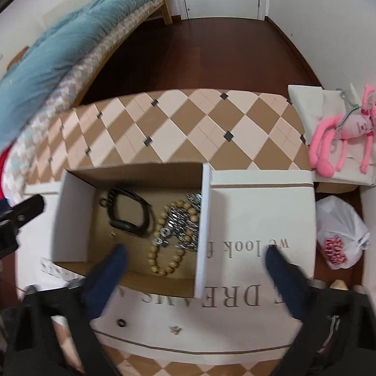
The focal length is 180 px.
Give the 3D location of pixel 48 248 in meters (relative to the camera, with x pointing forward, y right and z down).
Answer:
(0.239, -0.260, 0.106)

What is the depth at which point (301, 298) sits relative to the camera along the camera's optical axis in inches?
2.24

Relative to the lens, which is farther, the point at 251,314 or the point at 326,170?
the point at 326,170

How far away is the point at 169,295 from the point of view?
0.422 feet

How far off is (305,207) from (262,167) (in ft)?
0.27

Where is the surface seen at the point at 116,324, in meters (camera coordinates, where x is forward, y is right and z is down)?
(0.185, -0.106, 0.193)

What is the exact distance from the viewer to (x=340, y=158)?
0.44 metres

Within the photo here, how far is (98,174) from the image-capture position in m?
0.20

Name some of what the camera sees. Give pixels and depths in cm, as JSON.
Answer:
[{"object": "cardboard box", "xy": [75, 220], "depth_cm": 20.5}]

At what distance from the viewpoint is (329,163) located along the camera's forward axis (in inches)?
15.11

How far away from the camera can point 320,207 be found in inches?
20.51

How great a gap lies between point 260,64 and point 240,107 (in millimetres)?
1042

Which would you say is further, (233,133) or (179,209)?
(233,133)

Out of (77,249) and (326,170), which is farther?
(326,170)

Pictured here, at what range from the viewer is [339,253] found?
14.68 inches

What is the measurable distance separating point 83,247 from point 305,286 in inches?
10.29

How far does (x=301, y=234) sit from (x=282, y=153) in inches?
4.54

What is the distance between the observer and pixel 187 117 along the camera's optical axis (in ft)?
0.88
